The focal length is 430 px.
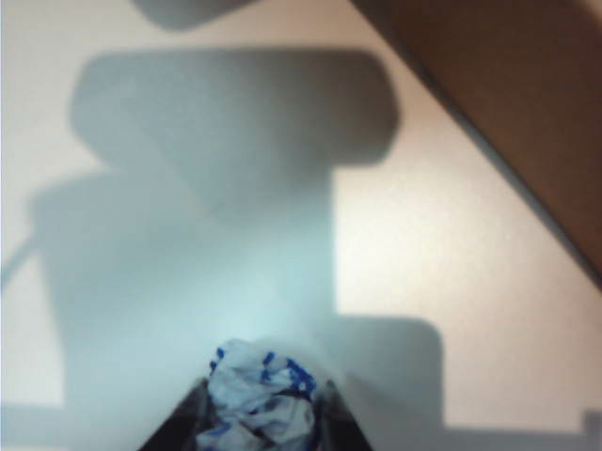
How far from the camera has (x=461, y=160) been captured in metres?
0.107

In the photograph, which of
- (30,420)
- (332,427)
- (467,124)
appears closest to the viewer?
(332,427)

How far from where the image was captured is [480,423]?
11.3 cm

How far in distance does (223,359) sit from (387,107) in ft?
0.252

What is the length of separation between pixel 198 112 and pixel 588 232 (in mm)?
97

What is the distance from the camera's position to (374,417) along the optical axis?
0.116 meters

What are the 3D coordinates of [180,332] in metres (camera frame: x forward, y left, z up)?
(0.119, 0.036, -0.029)

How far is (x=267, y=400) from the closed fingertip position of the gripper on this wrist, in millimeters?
5

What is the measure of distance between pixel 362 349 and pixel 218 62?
0.085m

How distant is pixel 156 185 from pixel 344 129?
53 mm

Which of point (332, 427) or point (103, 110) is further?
point (103, 110)

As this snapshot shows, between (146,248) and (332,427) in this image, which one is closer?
(332,427)

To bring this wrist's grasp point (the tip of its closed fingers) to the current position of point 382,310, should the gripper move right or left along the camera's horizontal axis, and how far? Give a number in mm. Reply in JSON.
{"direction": "right", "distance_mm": 29}

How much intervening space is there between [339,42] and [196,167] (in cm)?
4.9

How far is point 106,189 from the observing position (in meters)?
0.118

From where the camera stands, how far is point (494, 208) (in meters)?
0.107

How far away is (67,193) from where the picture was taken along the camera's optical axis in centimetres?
11.9

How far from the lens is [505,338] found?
11.0cm

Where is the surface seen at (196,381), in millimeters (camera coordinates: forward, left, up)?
(120, 32, -43)

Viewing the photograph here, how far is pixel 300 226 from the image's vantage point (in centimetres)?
11.3

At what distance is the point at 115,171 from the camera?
0.117 meters

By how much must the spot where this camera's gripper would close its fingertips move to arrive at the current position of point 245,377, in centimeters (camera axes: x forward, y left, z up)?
(0.9, 0.6, 0.1)

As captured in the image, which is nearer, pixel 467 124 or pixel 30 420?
pixel 467 124

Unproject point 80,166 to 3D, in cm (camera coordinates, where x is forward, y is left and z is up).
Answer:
(11.8, 6.3, 1.6)

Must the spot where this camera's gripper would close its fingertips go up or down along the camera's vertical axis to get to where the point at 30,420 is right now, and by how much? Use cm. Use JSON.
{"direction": "down", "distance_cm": 2.0}

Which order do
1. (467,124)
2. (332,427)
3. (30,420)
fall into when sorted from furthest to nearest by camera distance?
(30,420) > (467,124) > (332,427)

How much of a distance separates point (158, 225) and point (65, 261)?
30mm
